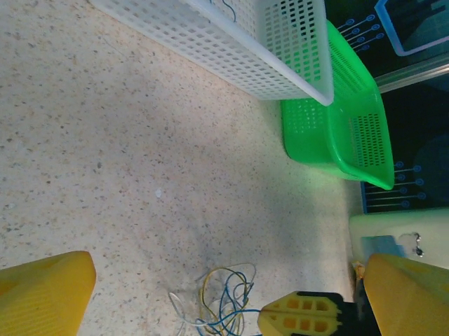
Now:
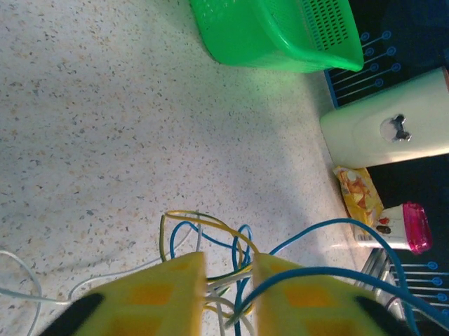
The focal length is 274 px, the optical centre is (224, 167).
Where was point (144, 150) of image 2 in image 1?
[238, 200]
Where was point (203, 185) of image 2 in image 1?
[262, 235]
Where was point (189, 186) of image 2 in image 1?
[255, 232]
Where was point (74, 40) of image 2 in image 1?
[223, 128]
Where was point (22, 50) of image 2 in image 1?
[202, 130]
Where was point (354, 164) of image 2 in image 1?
hidden
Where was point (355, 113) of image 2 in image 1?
[379, 222]
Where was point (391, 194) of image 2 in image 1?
hidden
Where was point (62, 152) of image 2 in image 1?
[204, 186]
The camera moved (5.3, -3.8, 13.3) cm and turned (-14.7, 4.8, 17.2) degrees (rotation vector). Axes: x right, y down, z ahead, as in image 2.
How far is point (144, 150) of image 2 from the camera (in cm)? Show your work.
Match in image 1: (238, 200)
Lens distortion: small
With the camera's turn undone = (238, 200) rotated by (14.7, -4.8, -17.2) degrees = (214, 128)
Parallax in x = 214 - 144 = 70 px
Pixels from centre = 214 - 224 = -10 px
Depth = (focal length · move right - pixels from centre · move ahead) / parallax = (274 · 5.3 - (-10) · 13.3) / 70 = (1452.2 - (-133)) / 70 = 1585.2 / 70 = 22.6 cm
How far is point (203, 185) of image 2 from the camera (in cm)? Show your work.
Match in image 1: (262, 235)
Lens distortion: small
With the camera's turn undone = (262, 235) rotated by (14.7, -4.8, -17.2) degrees = (246, 154)
Parallax in x = 246 - 203 = 43 px
Pixels from centre = 246 - 224 = 22 px
Depth = (focal length · move right - pixels from centre · move ahead) / parallax = (274 · 5.3 - 22 · 13.3) / 43 = (1452.2 - 292.6) / 43 = 1159.6 / 43 = 27.0 cm
